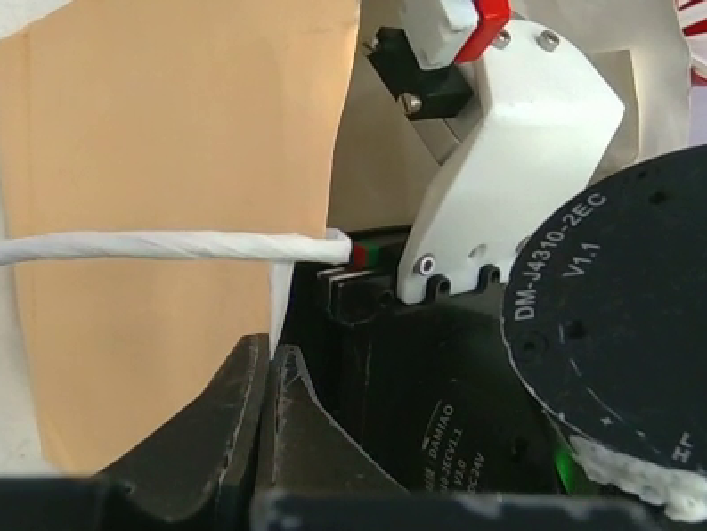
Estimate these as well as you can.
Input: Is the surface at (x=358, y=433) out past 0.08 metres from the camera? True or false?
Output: true
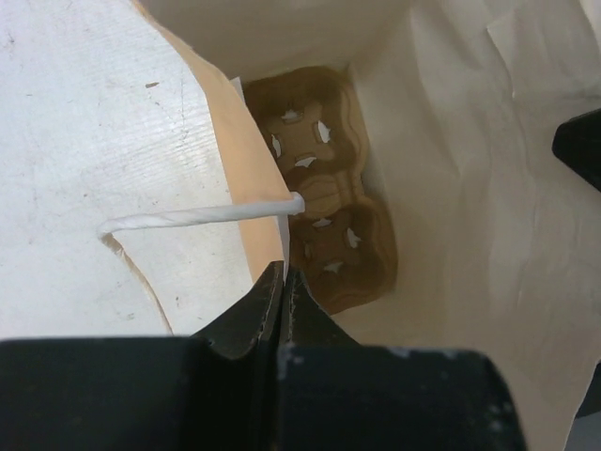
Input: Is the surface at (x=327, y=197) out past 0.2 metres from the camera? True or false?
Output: true
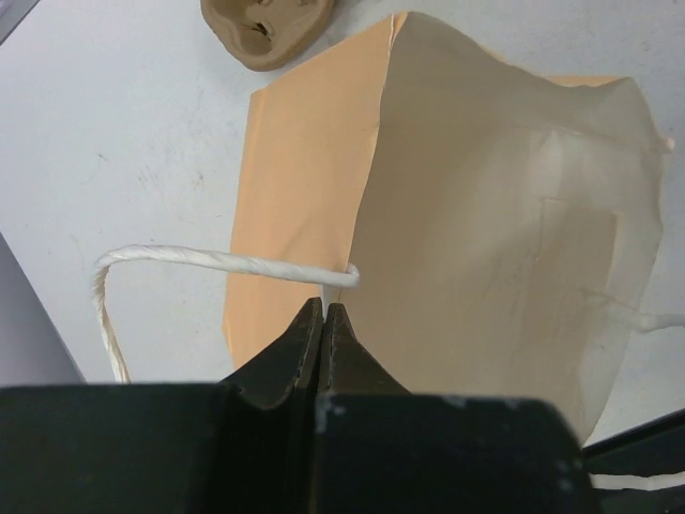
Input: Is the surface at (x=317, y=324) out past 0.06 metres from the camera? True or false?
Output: true
